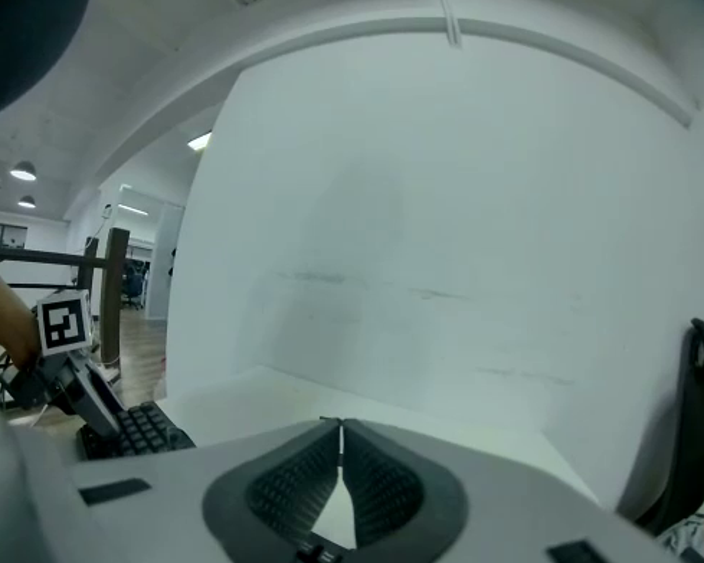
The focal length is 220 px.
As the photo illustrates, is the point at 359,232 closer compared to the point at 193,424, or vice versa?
the point at 193,424

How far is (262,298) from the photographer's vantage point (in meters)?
0.628

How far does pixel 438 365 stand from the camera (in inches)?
18.61

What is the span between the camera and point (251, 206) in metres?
0.685

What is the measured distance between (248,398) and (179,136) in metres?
4.347

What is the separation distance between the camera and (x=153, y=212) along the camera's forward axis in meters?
3.597

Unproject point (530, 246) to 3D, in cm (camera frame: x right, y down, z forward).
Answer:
(43.6, -9.6, 45.2)

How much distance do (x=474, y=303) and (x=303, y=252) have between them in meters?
0.466

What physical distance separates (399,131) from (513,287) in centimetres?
52.4

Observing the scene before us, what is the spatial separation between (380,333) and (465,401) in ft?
0.882

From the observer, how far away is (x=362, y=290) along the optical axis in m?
0.550

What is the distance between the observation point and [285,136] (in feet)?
2.256

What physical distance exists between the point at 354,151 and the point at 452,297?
1.615ft

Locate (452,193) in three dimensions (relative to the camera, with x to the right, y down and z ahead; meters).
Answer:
(0.256, -0.228, 0.520)

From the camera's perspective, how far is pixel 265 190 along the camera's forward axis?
2.221 feet

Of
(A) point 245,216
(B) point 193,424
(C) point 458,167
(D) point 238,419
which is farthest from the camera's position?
(A) point 245,216

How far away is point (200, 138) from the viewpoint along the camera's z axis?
253.7 cm

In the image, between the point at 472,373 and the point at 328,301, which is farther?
the point at 328,301

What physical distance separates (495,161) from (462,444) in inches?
27.01

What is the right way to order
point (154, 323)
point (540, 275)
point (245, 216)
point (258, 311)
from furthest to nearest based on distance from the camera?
point (154, 323), point (245, 216), point (258, 311), point (540, 275)

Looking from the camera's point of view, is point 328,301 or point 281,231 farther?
point 281,231

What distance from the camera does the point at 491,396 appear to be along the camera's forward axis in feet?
1.394

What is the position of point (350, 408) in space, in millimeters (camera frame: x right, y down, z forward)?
(-2, 285, 437)
